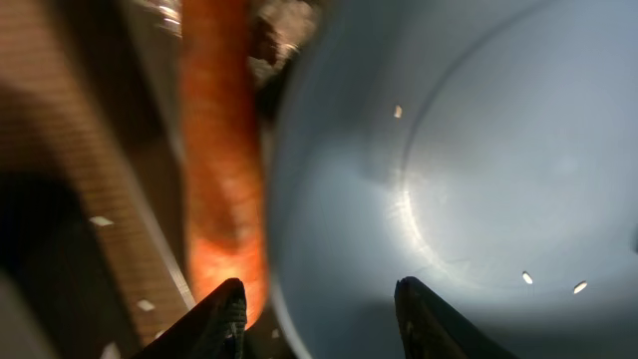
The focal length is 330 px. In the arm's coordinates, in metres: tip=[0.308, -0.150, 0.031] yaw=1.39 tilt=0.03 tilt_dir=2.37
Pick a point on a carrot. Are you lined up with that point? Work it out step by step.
Carrot: at (224, 176)
Spot straight below the gripper: (317, 229)
Gap right in the image ≈ -0.027 m
Gap up in the image ≈ 0.032 m
Image right, in the arm's axes = (cos(yaw), sin(yaw)) = (cos(1.39), sin(1.39)) = (0.180, 0.984)
Image up, in the arm's axes = (-sin(yaw), cos(yaw)) = (-0.984, 0.180)
Move = gap right × image right + gap up × image up = -0.027 × (0.180, 0.984) + 0.032 × (-0.984, 0.180) = (-0.036, -0.021) m
New position = tip + move = (0.308, -0.150) + (-0.036, -0.021) = (0.272, -0.171) m
Length of the move = √((-0.036)² + (-0.021)²) = 0.042 m
Lined up (within 0.02 m)? 0.042 ≥ 0.02, so no
